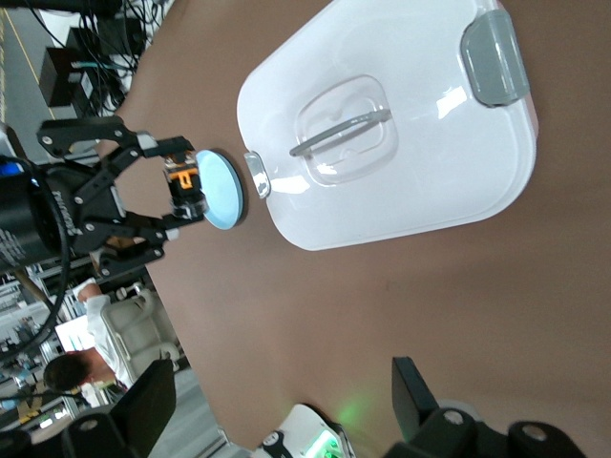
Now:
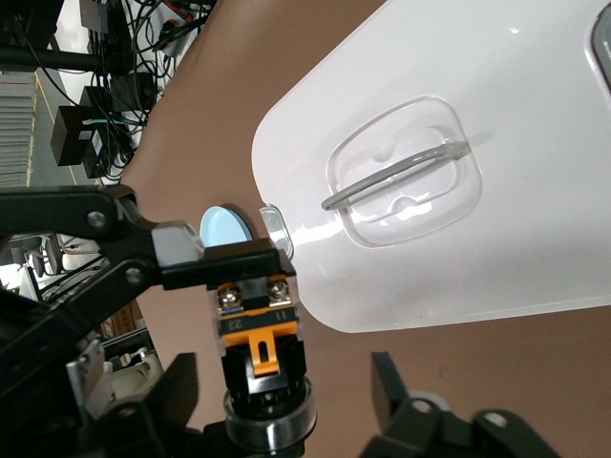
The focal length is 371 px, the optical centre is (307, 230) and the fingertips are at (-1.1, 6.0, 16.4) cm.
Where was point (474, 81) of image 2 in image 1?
[395, 66]
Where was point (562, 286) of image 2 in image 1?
[445, 211]
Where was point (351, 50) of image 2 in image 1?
[313, 32]
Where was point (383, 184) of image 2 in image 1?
[334, 138]
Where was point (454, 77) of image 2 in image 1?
[383, 62]
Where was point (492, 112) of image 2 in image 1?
[405, 90]
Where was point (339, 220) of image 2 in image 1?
[304, 165]
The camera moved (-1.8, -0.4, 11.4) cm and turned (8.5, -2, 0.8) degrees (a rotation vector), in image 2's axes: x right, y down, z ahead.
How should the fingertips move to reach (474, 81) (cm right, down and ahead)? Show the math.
Match in image 1: (395, 66)
Lens distortion: small
Corrected for the turn = (395, 66) rotated by (-8.5, 2, -0.8) degrees = (402, 126)
Parallax in x = 402 - 474 = -72 px
Pixels from centre = 402 - 307 = 95 px
Depth = (focal length * move right - pixels from centre * move ahead) / parallax = (371 * (-1.8) - 95 * 11.4) / (-72) = (-667.8 - 1083) / (-72) = -1750.8 / (-72) = 24.3 cm
Right of the camera ~ 11.1 cm
Down from the camera ~ -9.9 cm
From the fingertips = (right, down, depth) - fingertips = (11.1, -9.9, 24.3) - (-1.1, 6.0, 16.4) = (12.2, -15.9, 7.9) cm
Between the fingers? no
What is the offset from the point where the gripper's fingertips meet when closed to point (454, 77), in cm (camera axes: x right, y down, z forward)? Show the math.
Match in image 1: (383, 62)
Lens distortion: small
Corrected for the turn = (383, 62) rotated by (-8.5, 2, -0.8) degrees = (390, 123)
Parallax in x = 390 - 454 = -64 px
Pixels from centre = 390 - 307 = 83 px
Depth = (focal length * move right - pixels from centre * move ahead) / parallax = (371 * (-1.8) - 83 * 11.4) / (-64) = (-667.8 - 946.2) / (-64) = -1614 / (-64) = 25.2 cm
Right of the camera ~ 10.1 cm
Down from the camera ~ -10.5 cm
From the fingertips = (right, down, depth) - fingertips = (10.1, -10.5, 25.2) - (-1.1, 6.0, 16.4) = (11.2, -16.5, 8.8) cm
Between the fingers? no
